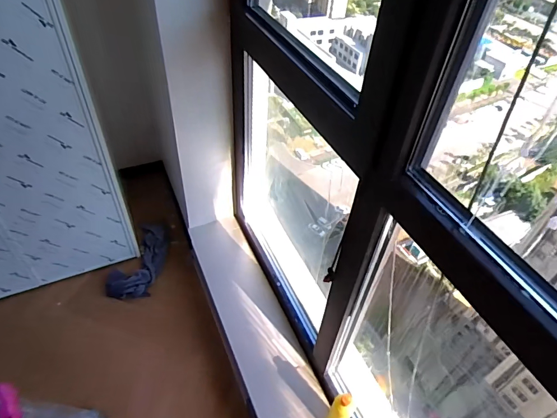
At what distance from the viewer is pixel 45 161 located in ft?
3.828

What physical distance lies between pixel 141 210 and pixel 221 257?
1.818 feet

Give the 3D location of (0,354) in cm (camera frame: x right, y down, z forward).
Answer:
(-90.1, 47.1, 130.7)

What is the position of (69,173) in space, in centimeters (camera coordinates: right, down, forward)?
(-65.7, -11.4, 122.0)

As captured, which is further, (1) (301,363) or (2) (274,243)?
(2) (274,243)

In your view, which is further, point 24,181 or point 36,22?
point 24,181

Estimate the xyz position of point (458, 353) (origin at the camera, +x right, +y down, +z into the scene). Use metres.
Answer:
(0.314, 0.249, 0.651)

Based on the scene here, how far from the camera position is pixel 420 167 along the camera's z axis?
0.590 m

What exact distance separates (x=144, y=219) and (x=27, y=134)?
0.759 metres

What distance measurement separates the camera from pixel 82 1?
1169 millimetres

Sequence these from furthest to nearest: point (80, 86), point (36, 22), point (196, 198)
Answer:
point (196, 198) > point (80, 86) > point (36, 22)

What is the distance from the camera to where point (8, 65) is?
3.139 feet

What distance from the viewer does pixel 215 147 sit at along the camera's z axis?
1.364 m

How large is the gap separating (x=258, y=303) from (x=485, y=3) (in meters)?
1.163

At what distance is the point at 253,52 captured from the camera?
1.000m

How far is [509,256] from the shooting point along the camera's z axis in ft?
1.587

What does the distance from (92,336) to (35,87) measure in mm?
855

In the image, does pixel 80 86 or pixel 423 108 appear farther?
pixel 80 86

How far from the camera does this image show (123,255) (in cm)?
159.1

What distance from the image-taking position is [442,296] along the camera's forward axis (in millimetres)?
651

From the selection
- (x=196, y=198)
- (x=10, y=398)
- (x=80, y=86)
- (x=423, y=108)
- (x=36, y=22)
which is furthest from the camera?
(x=196, y=198)

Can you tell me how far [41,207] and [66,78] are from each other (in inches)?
18.23

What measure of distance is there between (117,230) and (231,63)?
767 mm
